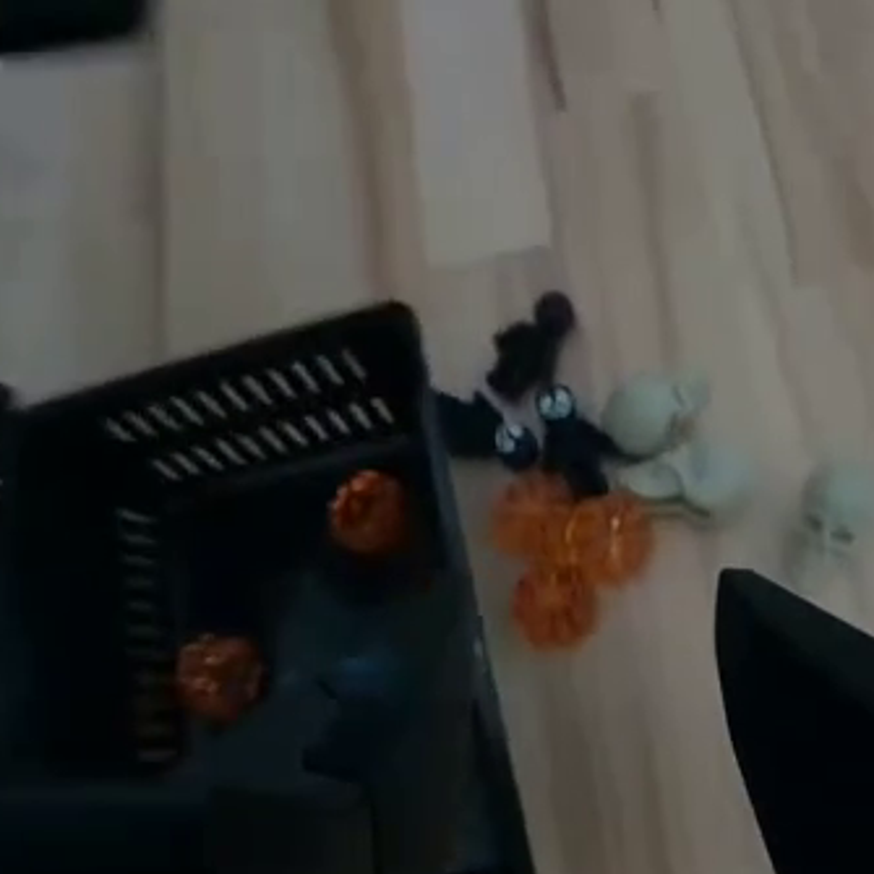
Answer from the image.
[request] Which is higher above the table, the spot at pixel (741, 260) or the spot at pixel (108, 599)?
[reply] spot at pixel (108, 599)
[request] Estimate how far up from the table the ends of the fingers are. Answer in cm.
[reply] 12.7
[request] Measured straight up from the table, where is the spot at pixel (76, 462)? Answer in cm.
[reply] 3.7
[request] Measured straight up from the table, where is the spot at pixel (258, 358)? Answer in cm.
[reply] 4.9
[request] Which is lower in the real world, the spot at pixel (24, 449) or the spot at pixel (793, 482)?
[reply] spot at pixel (793, 482)
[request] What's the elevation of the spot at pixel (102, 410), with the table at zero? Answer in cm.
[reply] 4.9
